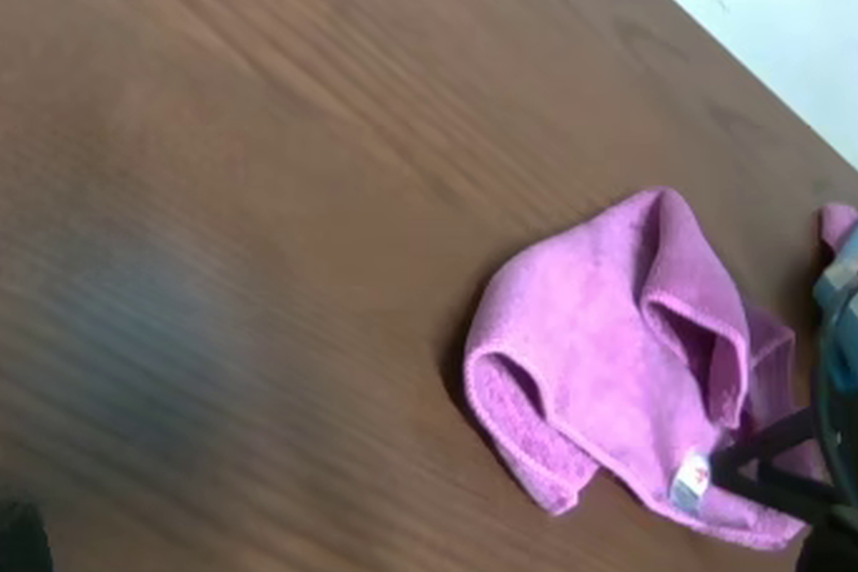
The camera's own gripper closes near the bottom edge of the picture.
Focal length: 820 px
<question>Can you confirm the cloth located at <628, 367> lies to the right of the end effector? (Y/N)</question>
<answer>Y</answer>
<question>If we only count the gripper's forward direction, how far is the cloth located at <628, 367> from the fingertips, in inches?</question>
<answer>9.5 in</answer>
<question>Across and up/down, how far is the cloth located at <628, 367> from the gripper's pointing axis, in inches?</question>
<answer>right by 3.8 in, down by 5.4 in</answer>
